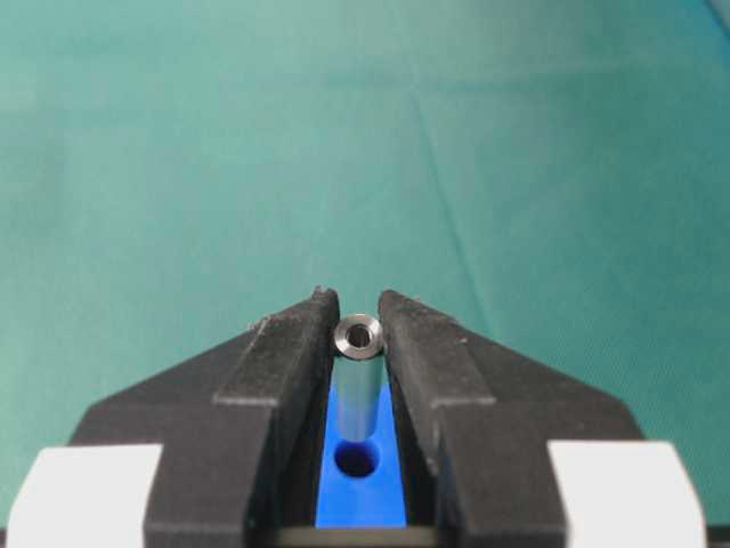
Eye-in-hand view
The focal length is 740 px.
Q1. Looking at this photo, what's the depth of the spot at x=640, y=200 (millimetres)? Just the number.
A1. 341

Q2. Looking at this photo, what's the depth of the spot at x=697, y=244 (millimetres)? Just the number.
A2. 331

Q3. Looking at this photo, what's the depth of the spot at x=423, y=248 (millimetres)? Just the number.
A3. 315

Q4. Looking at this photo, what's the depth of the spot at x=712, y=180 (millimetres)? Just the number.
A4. 352

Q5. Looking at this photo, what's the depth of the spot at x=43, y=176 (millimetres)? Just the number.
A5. 315

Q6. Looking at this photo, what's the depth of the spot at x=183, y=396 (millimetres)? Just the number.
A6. 91

